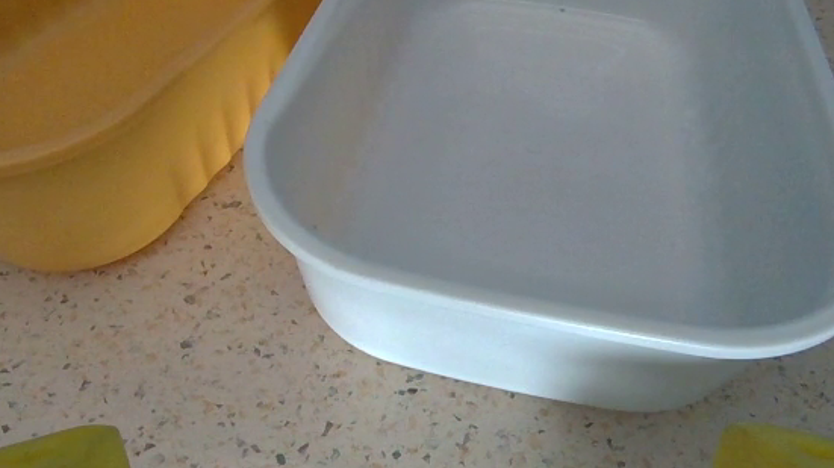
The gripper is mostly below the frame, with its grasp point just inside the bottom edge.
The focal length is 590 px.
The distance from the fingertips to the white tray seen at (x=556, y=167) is 0.171 meters.
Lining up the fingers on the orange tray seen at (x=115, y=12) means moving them 0.152 meters to the left and 0.041 meters up.
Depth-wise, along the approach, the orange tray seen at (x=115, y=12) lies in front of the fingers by 0.250 meters.
